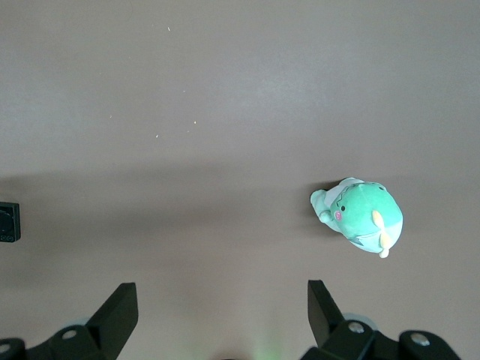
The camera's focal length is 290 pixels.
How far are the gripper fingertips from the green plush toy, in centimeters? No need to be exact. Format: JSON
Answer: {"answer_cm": 33}
